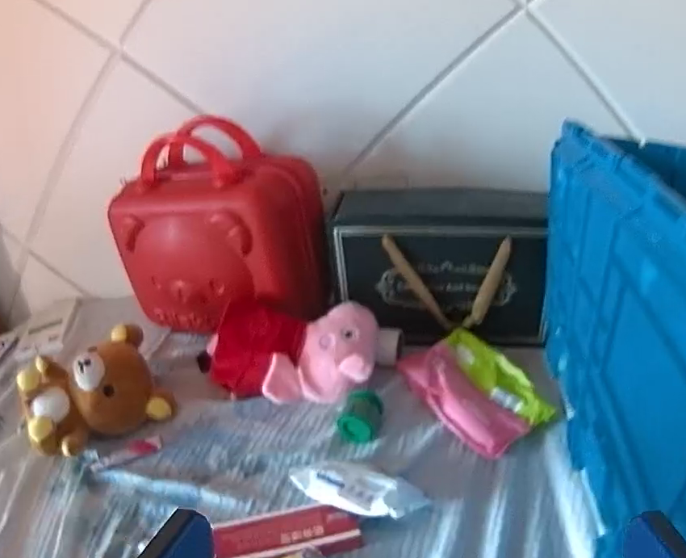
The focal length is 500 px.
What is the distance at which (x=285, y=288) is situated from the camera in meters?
0.593

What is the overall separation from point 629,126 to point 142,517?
32.46 inches

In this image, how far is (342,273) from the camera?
0.601 metres

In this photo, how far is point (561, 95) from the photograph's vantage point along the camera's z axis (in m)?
0.645

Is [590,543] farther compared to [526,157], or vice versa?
[526,157]

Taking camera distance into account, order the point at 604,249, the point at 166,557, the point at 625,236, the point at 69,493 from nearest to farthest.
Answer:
the point at 166,557 < the point at 625,236 < the point at 604,249 < the point at 69,493

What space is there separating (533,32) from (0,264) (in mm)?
1025

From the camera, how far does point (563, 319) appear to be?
0.390 metres

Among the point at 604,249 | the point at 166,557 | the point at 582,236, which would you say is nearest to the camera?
the point at 166,557

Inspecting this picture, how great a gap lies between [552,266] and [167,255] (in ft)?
1.491

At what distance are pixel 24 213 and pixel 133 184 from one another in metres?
0.351

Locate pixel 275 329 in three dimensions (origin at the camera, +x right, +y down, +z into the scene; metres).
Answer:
(-0.075, 0.055, 0.549)

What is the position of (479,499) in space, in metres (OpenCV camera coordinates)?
(0.123, 0.200, 0.410)

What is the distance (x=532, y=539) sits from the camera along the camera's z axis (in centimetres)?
36.2

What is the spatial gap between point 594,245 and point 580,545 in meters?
0.255

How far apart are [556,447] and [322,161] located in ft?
1.676

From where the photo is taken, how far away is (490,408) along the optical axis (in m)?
0.497

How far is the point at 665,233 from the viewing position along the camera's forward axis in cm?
21.1

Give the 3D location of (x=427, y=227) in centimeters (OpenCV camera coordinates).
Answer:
(9.3, -5.9, 55.3)

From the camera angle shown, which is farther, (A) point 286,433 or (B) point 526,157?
(B) point 526,157

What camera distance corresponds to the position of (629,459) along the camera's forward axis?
0.230 meters

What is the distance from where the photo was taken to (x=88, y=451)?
514 mm

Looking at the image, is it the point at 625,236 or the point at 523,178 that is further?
the point at 523,178
